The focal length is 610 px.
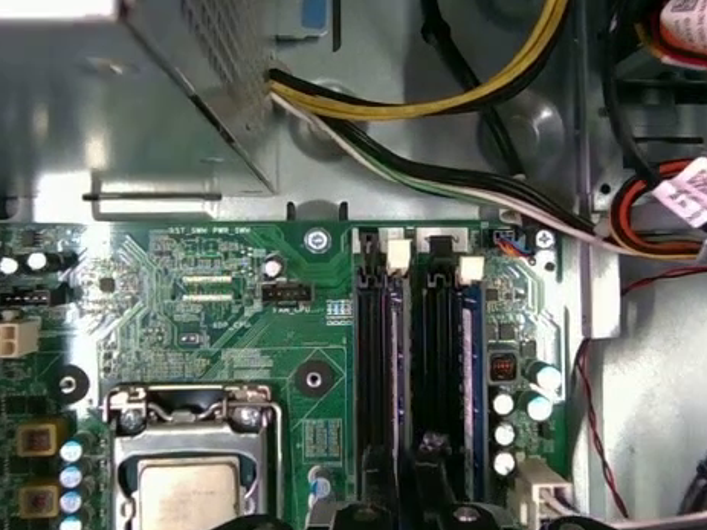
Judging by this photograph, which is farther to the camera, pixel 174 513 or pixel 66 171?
pixel 174 513

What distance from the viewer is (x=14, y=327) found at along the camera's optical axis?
175mm

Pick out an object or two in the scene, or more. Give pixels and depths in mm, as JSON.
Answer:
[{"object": "processor socket", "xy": [193, 487], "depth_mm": 184}]

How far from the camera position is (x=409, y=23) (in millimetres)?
202

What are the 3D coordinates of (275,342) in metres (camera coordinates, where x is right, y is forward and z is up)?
(-0.024, 0.191, -0.024)

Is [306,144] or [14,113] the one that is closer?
[14,113]

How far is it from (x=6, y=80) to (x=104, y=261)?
5.12 inches

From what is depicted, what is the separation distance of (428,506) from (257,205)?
0.112m

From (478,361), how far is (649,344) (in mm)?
78

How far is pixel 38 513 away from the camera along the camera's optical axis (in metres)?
0.181

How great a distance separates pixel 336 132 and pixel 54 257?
0.094m

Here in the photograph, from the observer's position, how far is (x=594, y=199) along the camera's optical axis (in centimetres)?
20.1

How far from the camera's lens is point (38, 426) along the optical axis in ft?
0.590

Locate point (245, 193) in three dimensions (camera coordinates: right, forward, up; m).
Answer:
(-0.034, 0.190, 0.023)

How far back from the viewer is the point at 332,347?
0.628 ft

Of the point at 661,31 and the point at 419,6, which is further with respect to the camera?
the point at 419,6

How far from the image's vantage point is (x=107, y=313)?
0.188 m

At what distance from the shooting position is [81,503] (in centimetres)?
18.3
